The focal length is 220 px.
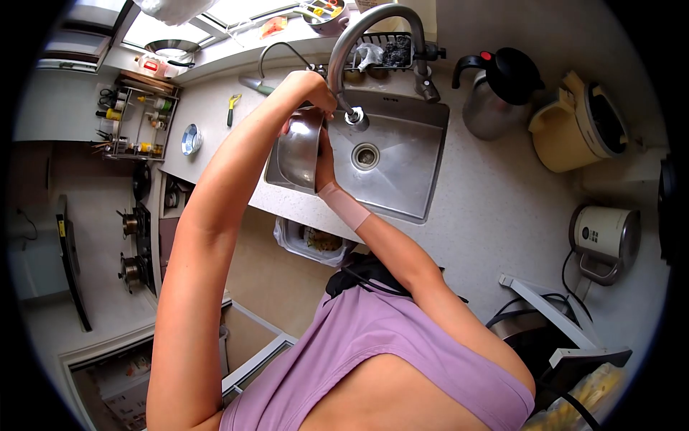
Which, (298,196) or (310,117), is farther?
(298,196)

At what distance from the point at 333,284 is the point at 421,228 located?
272 millimetres

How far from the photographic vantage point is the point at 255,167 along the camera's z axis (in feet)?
0.684

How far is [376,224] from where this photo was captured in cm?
37.4

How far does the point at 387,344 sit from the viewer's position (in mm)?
224

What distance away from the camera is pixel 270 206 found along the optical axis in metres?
0.723

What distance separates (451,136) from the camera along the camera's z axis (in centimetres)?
52.4

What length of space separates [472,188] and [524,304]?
399 millimetres

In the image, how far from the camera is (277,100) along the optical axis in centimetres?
21.9

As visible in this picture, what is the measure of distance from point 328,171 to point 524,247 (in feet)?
1.866

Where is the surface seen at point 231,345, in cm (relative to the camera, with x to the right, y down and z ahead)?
(-130.8, 162.8, 204.7)

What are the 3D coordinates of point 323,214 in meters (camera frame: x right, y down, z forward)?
(-0.049, 0.014, 0.660)

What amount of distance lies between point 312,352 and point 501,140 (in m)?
0.644

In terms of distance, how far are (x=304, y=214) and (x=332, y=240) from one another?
0.246 metres

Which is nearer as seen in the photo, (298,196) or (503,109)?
(503,109)

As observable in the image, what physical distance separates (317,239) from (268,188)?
11.20 inches

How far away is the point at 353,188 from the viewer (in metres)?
0.872

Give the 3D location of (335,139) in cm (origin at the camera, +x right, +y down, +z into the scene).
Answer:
(-1.9, -29.9, 89.7)

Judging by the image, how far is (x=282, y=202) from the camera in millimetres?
706

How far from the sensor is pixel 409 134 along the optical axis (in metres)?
0.807
